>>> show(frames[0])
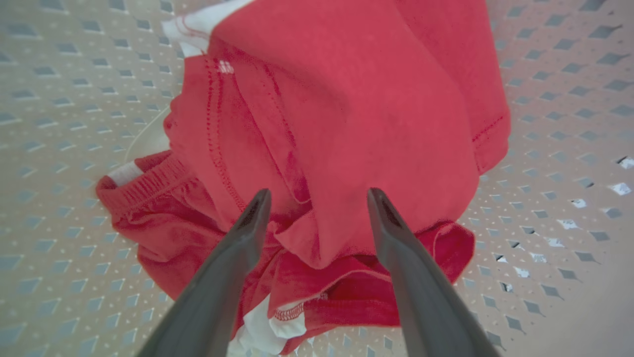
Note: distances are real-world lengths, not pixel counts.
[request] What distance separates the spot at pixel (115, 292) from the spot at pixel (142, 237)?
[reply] About 1.4 inches, straight-line.
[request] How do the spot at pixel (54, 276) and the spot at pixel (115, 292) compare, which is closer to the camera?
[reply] That would be the spot at pixel (54, 276).
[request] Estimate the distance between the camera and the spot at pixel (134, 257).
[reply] I'd say 6.3 inches.
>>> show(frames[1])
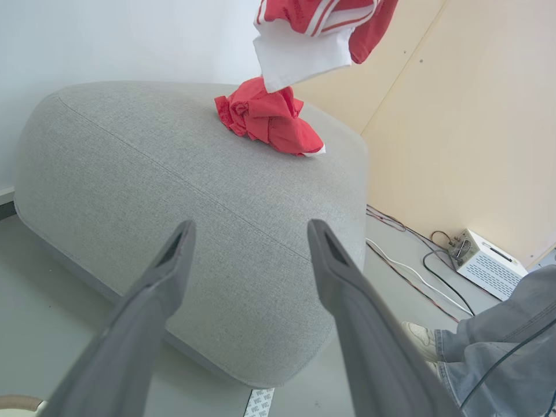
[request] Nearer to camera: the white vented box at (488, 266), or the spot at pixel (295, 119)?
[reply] The spot at pixel (295, 119) is closer to the camera.
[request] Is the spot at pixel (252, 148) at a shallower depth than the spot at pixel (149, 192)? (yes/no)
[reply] No
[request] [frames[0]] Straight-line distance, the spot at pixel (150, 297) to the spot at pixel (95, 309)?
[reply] Looks like 1.4 inches.
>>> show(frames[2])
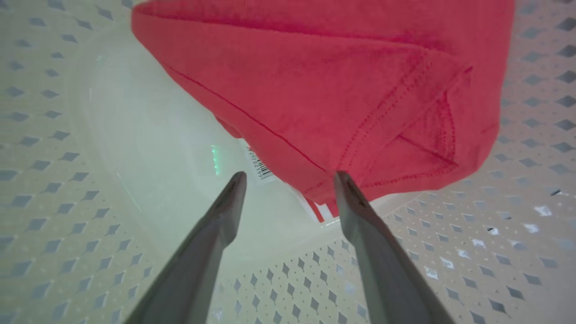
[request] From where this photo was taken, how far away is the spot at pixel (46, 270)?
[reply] Estimated at 4.2 inches.
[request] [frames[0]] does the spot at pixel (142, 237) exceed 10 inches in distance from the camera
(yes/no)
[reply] No
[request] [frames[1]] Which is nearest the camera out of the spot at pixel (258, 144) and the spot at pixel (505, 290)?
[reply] Looks like the spot at pixel (258, 144).
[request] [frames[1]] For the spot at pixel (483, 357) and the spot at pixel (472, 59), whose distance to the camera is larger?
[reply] The spot at pixel (472, 59) is further away.
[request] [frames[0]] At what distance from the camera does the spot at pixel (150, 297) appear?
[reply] 6.2 inches or so.
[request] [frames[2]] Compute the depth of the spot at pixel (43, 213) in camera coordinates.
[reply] It's 4.4 inches away.
